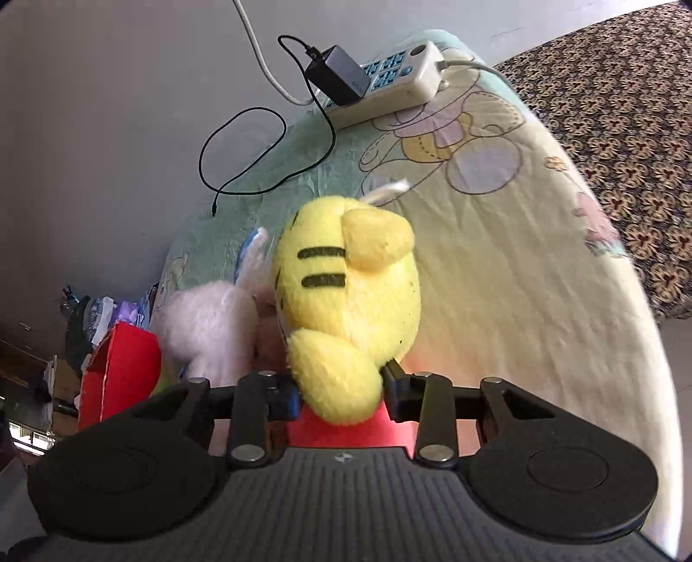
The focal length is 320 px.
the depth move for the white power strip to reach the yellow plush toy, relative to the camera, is closer
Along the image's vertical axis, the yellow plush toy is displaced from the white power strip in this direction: down.
